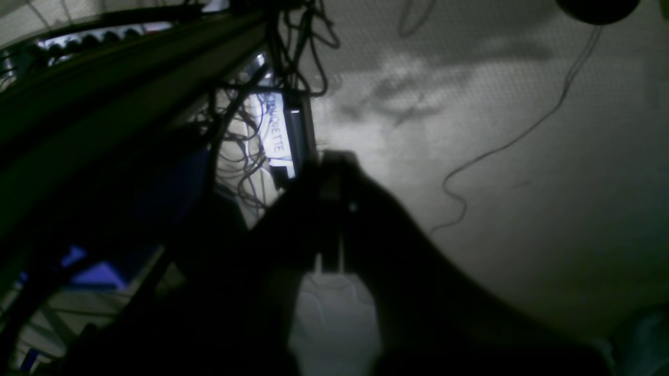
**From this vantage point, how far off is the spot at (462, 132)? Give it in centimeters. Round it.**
Roughly 44 centimeters from the viewpoint.

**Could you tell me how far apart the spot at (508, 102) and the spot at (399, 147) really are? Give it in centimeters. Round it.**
Just about 16 centimeters.

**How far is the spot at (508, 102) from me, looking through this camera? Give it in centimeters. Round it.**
Around 41 centimeters.

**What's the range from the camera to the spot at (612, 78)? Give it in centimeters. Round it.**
Approximately 38 centimeters.

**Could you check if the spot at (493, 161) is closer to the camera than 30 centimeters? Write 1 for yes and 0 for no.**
0

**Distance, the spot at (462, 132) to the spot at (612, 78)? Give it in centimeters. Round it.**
About 20 centimeters, straight-line.

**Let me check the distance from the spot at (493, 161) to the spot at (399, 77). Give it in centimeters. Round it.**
It comes to 21 centimeters.

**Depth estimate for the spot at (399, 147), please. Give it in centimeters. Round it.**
Approximately 45 centimeters.

